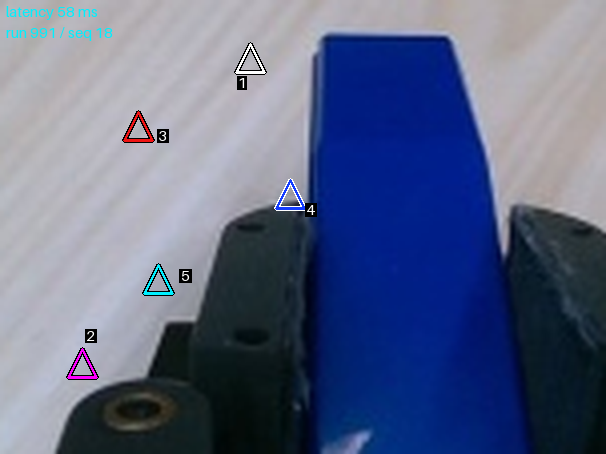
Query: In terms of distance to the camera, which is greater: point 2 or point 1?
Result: point 1
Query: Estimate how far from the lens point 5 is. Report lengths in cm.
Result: ~19.8 centimetres
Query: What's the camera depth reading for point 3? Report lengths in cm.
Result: ~21.9 centimetres
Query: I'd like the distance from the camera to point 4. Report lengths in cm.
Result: ~20.9 centimetres
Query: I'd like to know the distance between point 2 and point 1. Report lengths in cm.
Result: ~9.0 centimetres
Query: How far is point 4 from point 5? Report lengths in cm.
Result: ~3.7 centimetres
